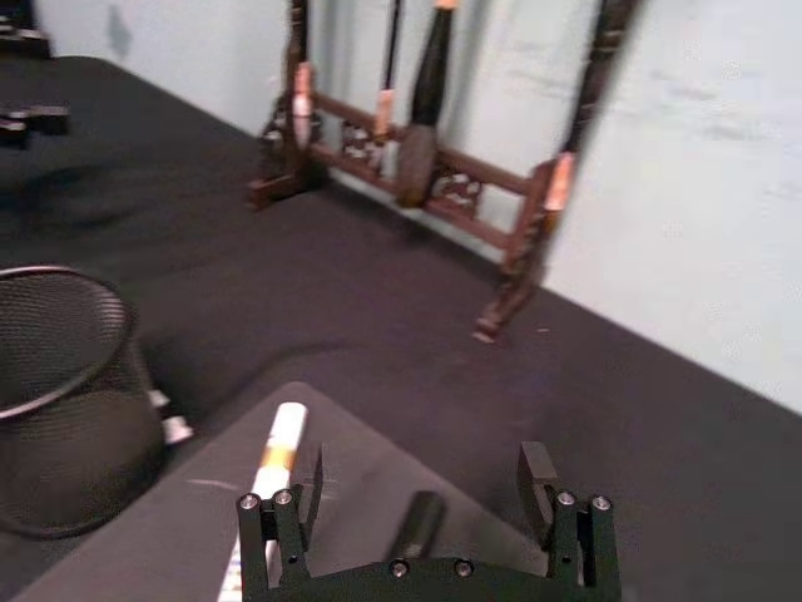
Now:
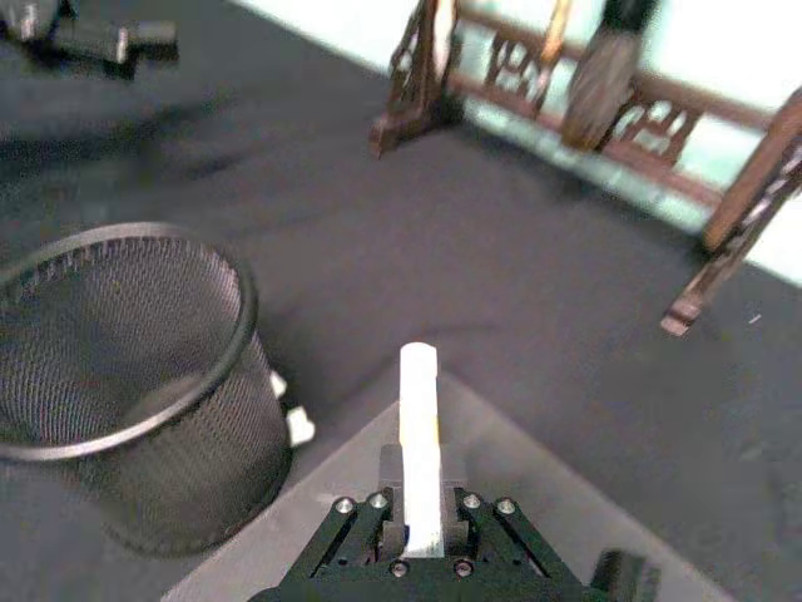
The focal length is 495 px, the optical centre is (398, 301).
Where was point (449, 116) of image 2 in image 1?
[318, 177]
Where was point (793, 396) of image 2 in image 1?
[561, 381]
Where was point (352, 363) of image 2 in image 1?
[225, 378]
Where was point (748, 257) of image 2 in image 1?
[543, 284]
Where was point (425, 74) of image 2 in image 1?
[290, 147]
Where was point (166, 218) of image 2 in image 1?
[57, 263]
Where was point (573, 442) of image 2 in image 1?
[399, 424]
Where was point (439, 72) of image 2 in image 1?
[302, 145]
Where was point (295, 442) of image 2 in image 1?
[172, 440]
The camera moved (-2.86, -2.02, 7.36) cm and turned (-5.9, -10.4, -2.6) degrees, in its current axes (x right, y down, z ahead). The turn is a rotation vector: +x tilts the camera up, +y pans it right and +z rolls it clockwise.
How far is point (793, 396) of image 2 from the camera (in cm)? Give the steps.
In image 1: (561, 381)
Lens distortion: small
Without the rotation = (561, 381) rotated by (5.9, 10.4, 2.6) degrees = (662, 343)
Parallax in x = 662 - 793 = -131 px
Pixels from centre = 662 - 398 = 264 px
Depth = (focal length * move right - pixels from centre * move ahead) / parallax = (495 * (-2.86) - 264 * 7.36) / (-131) = (-1415.7 - 1943.04) / (-131) = -3358.74 / (-131) = 25.6 cm
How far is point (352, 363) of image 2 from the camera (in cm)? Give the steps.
In image 1: (225, 378)
Lens distortion: small
Without the rotation = (225, 378) rotated by (5.9, 10.4, 2.6) degrees = (320, 319)
Parallax in y = 319 - 363 = -44 px
Pixels from centre = 319 - 301 = 18 px
Depth = (focal length * move down - pixels from centre * move ahead) / parallax = (495 * (-2.02) - 18 * 7.36) / (-44) = (-999.9 - 132.48) / (-44) = -1132.38 / (-44) = 25.7 cm
